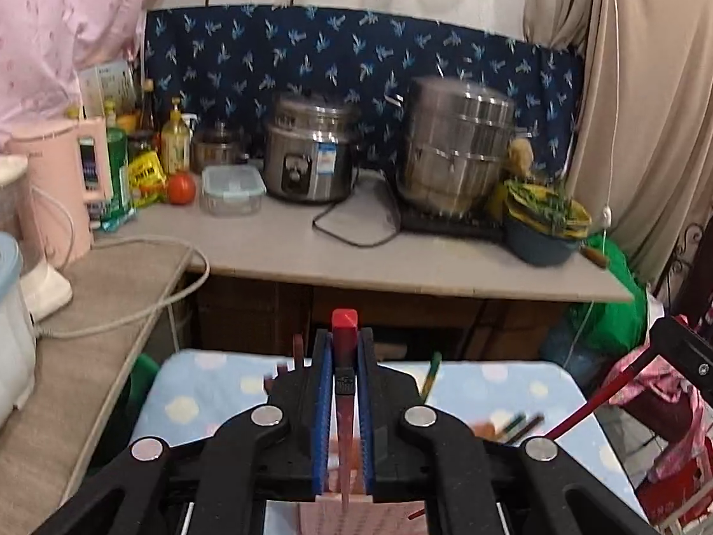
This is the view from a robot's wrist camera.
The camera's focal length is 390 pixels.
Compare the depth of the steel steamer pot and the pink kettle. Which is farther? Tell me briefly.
Looks like the steel steamer pot.
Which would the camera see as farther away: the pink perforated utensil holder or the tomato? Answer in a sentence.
My answer is the tomato.
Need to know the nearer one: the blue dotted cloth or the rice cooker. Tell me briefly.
The blue dotted cloth.
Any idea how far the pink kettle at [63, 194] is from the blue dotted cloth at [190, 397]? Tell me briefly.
Roughly 15.9 in.
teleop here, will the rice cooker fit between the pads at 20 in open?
Yep.
